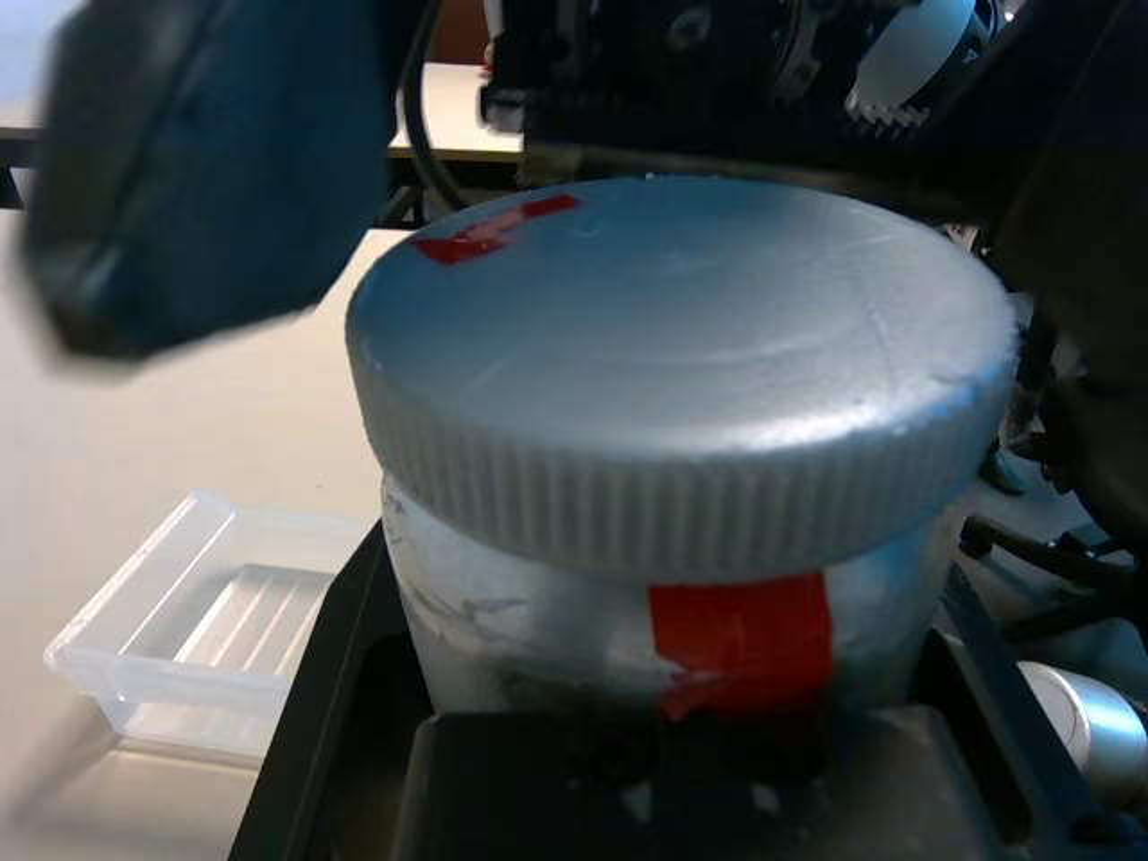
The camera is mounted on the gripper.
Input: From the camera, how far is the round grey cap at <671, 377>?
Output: approx. 5.8 centimetres
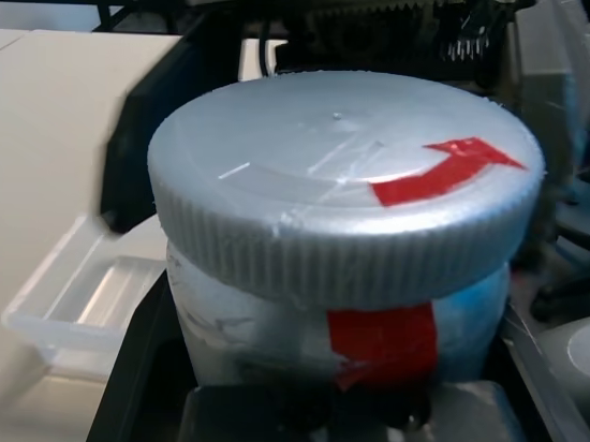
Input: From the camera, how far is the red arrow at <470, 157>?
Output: approx. 6.2 centimetres
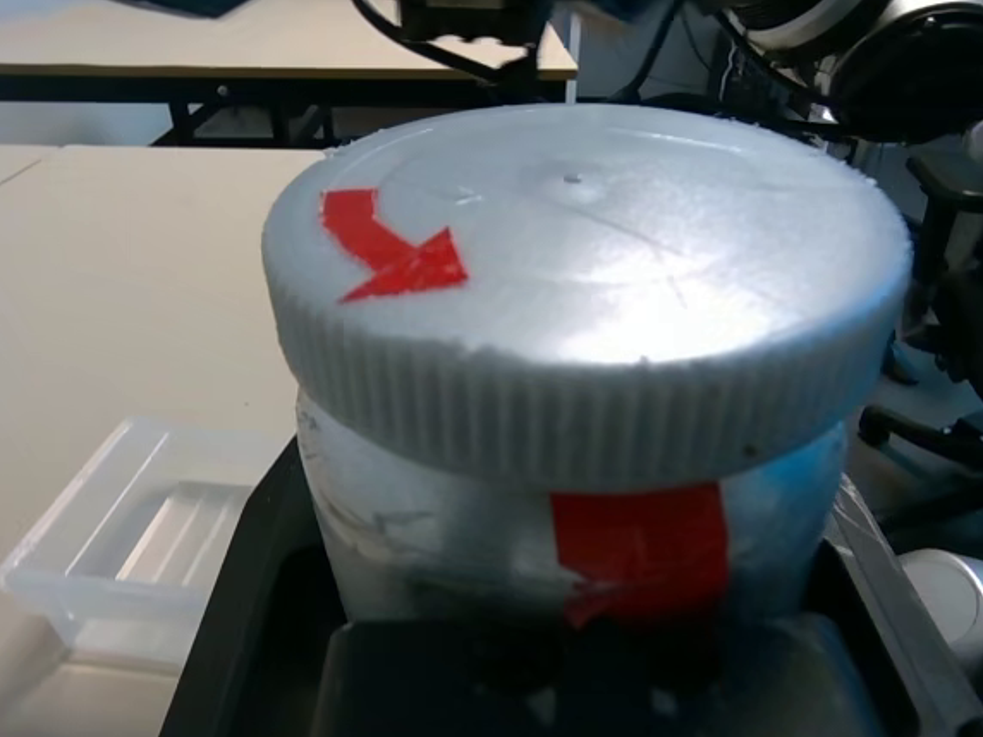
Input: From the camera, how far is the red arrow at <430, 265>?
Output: approx. 6.2 centimetres
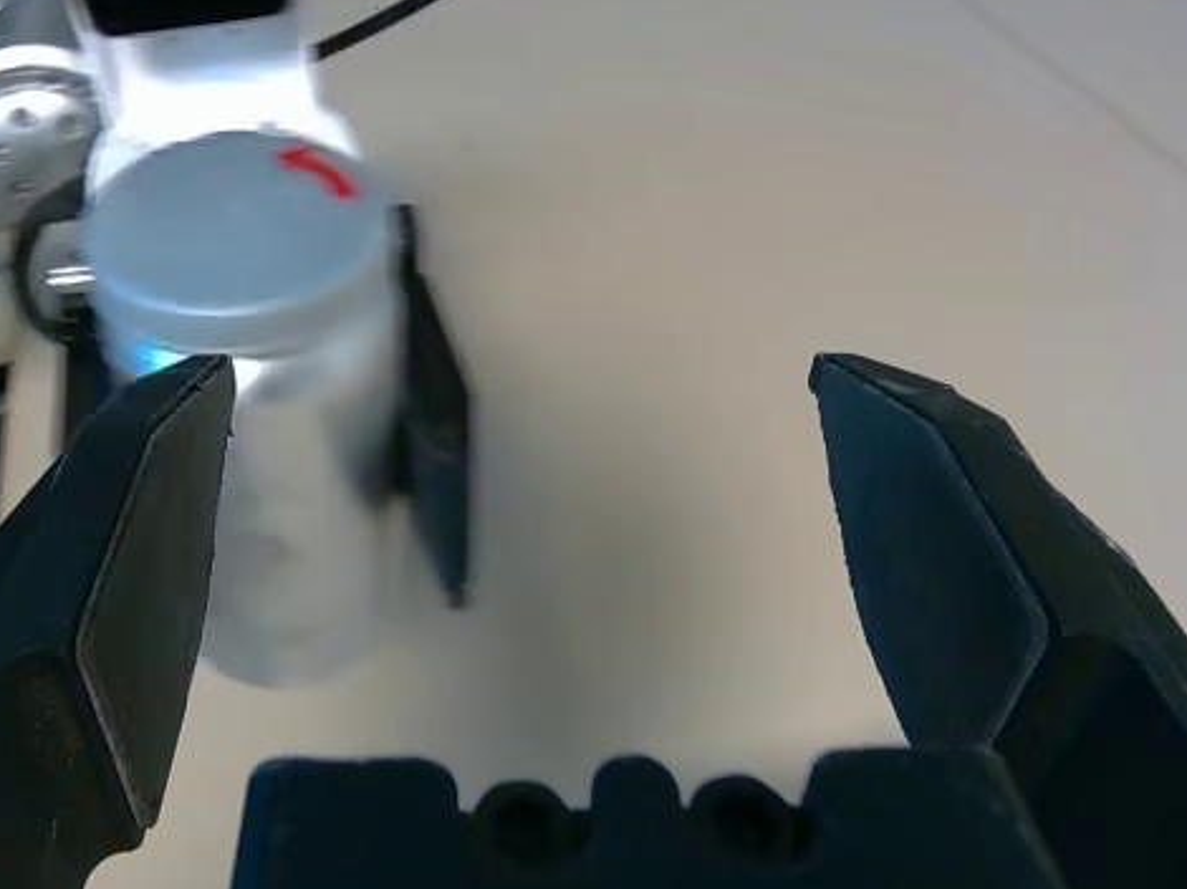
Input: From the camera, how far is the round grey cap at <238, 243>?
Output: approx. 15.6 centimetres
